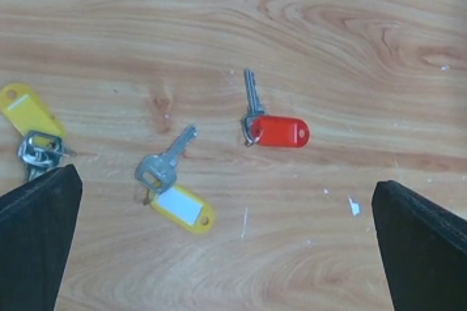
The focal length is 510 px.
**If I tell a helper to swap the yellow-tagged key at (181, 205) with the red-tagged key at (271, 131), in which direction would they carry the yellow-tagged key at (181, 205) across the image, left or right? Return JSON.**
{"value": "right"}

**To bring the yellow-tagged key at (181, 205) toward the yellow tag at (21, 105), should the gripper drag it leftward in the image? Return JSON.**
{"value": "yes"}

**If this photo were flipped left-to-right, would the red-tagged key at (271, 131) be to the left or right of the yellow tag at (21, 105)? Return JSON.**
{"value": "left"}

